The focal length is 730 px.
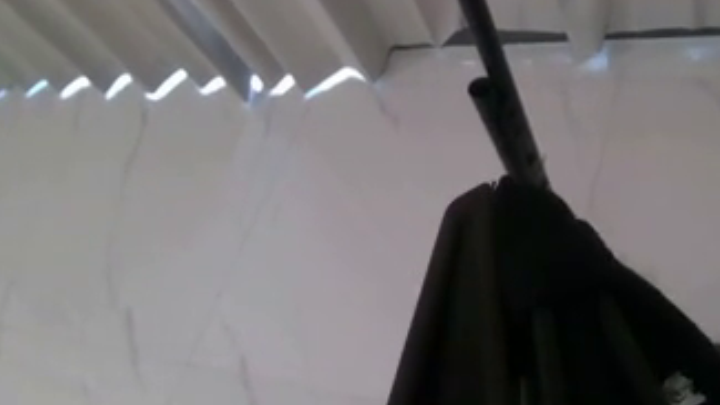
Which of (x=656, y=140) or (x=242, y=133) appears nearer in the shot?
(x=656, y=140)

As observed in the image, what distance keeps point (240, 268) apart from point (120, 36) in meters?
0.856

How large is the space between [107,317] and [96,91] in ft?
2.821

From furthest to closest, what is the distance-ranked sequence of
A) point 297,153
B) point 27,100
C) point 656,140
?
point 27,100 > point 297,153 > point 656,140

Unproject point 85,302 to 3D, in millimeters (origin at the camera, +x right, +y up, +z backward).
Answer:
(-668, -248, -1842)

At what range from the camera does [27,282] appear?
1.977 meters

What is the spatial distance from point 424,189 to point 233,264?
0.480 metres

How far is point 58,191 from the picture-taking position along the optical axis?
2144mm

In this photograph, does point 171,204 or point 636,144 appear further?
point 171,204

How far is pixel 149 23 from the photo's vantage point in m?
1.951

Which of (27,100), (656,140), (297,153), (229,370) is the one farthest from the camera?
(27,100)

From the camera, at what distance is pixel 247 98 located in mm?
2019

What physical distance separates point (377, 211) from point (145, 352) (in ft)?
2.012

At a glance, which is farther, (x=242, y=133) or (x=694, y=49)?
(x=242, y=133)

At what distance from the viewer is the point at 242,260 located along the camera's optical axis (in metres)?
1.702

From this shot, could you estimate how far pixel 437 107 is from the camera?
1705mm

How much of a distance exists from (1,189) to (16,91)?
1.403 ft

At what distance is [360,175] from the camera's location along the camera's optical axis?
5.563 feet

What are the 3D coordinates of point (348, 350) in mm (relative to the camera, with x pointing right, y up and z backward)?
(-18, -298, -1441)

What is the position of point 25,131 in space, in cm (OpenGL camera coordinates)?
(-103.9, 22.0, -238.5)

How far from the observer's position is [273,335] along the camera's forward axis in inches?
60.69

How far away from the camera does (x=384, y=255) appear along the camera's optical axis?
60.53 inches

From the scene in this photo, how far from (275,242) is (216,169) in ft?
1.106
